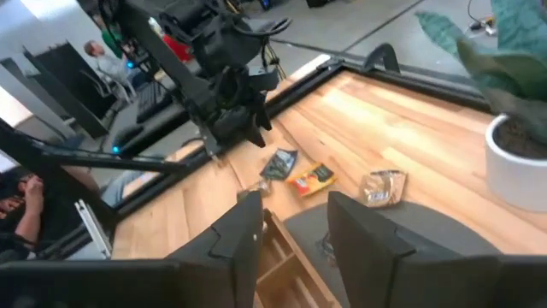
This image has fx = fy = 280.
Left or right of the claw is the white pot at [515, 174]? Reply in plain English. Measured against the claw, the white pot at [515, 174] lies right.
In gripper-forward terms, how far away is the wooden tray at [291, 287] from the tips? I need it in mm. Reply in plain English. Along the tool axis, the wooden tray at [291, 287] sits beyond the tool tip by 172 mm.
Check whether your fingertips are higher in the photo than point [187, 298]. Yes.
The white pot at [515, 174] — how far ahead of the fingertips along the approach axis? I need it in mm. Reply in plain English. Measured along the approach axis, the fingertips are short of the white pot at [515, 174] by 159 mm.
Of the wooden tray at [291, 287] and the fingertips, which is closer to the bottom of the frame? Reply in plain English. The wooden tray at [291, 287] is nearer the bottom of the frame than the fingertips.
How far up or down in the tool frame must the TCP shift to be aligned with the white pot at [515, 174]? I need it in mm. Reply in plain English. The gripper's vertical error to the white pot at [515, 174], expressed in its own frame, is 60 mm down.
